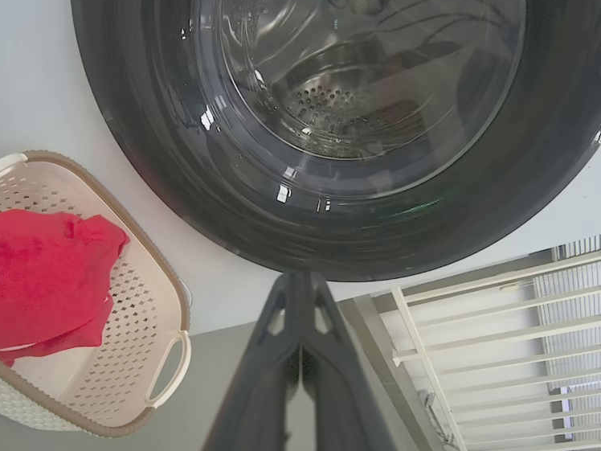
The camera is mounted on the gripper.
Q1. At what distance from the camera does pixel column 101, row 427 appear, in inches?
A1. 15.2 in.

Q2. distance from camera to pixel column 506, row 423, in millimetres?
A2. 1986 mm.

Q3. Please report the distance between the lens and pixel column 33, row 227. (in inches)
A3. 14.1 in.

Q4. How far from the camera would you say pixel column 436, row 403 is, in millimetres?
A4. 2023 mm.

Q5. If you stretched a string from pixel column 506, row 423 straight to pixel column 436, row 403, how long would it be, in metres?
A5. 0.383 m.

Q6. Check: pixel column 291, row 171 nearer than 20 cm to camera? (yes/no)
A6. No.

